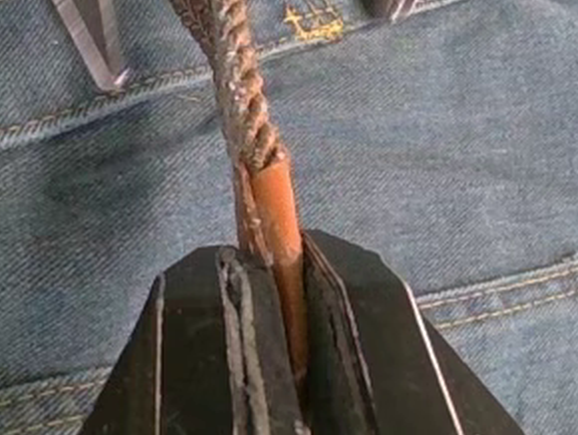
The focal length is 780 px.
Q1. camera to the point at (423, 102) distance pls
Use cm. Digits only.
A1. 22

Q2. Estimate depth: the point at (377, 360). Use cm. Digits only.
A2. 7

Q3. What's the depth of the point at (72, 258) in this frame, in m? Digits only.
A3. 0.15

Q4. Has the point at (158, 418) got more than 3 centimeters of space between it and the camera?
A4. Yes.

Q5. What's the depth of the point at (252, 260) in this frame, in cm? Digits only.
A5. 8

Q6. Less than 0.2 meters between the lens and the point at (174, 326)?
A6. Yes.

